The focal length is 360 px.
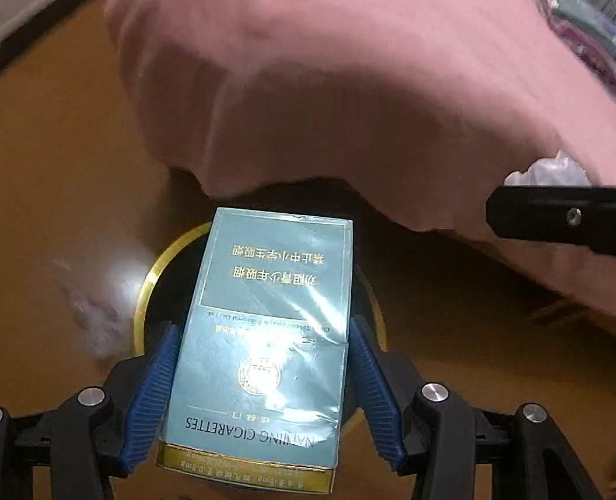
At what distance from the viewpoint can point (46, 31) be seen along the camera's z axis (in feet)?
2.207

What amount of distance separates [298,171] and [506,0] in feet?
3.583

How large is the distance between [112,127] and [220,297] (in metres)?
0.680

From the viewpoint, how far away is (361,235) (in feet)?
2.338

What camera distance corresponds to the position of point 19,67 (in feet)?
1.994

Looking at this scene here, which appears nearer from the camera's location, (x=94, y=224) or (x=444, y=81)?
(x=444, y=81)

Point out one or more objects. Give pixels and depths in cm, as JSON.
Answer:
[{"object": "teal cigarette pack", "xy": [269, 319], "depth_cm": 11.3}]

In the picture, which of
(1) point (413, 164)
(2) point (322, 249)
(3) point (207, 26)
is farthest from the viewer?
(1) point (413, 164)

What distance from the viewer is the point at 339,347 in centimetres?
10.9

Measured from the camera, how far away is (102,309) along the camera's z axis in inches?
19.12

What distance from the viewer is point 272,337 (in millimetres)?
109

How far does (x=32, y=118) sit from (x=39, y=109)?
2.7 cm

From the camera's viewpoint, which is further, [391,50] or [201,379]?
[391,50]

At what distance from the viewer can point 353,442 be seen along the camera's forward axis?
1.807ft

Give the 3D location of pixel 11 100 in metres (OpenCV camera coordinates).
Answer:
(-0.678, -0.351, 0.566)

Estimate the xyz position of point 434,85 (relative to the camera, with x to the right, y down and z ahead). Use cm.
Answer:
(12.3, -15.1, 29.6)

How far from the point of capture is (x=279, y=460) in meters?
0.089

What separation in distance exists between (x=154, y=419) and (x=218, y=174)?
13.68 inches
